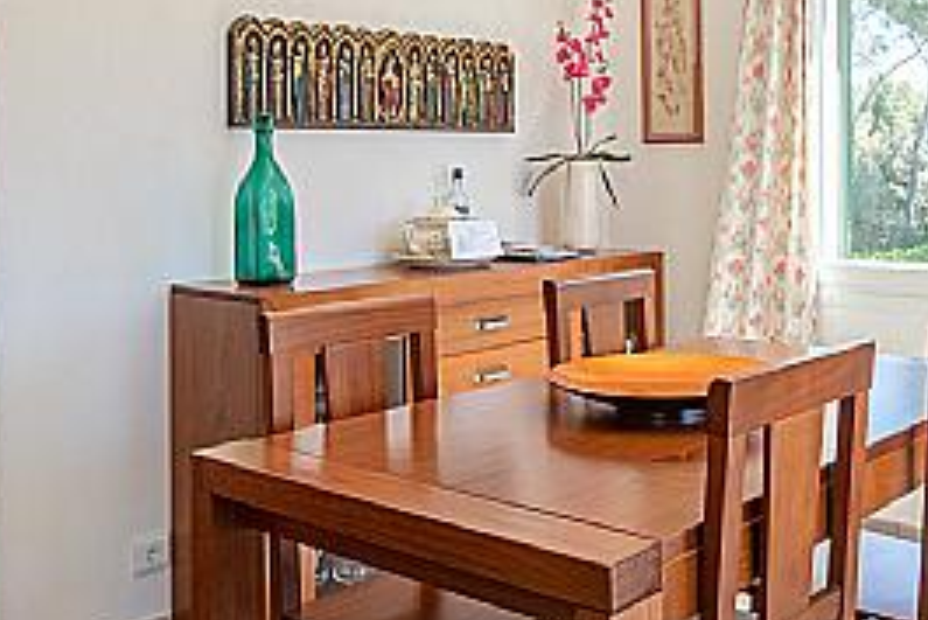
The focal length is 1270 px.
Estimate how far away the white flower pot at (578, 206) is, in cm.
458.2
